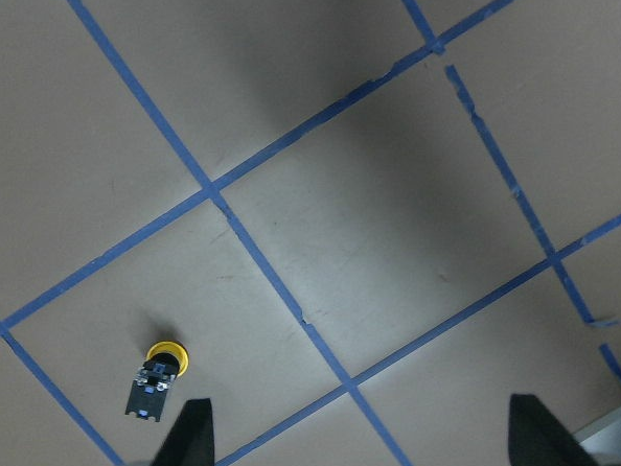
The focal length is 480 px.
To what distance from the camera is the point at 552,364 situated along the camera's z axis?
501 mm

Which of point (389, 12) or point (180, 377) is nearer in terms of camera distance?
point (389, 12)

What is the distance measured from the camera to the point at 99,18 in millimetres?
411

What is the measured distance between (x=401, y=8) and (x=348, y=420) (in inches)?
15.77

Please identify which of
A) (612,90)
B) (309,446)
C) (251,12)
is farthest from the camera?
(309,446)

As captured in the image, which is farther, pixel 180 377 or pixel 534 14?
pixel 180 377

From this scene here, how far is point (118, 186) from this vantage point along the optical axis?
1.446ft

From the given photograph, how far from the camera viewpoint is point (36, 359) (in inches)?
18.53

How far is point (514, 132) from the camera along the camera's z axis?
0.448 m

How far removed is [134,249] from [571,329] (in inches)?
17.40

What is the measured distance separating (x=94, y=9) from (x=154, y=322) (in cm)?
28.2

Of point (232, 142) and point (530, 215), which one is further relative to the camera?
point (530, 215)

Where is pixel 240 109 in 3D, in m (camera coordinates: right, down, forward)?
(-0.062, -0.110, 0.432)

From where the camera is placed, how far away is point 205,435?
0.137 metres

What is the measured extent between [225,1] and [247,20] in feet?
0.077

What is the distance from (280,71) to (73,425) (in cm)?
40.0

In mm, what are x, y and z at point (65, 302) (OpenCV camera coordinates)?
(-231, 65, 461)

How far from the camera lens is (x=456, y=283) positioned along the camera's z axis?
0.477 metres

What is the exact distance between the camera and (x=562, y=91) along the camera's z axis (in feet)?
1.452

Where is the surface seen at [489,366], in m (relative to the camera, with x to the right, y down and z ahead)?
(0.185, 0.138, 0.498)

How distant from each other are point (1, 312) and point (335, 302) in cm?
31.4

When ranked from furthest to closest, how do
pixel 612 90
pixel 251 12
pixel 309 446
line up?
pixel 309 446 → pixel 612 90 → pixel 251 12

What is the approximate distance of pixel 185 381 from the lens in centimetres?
48.4
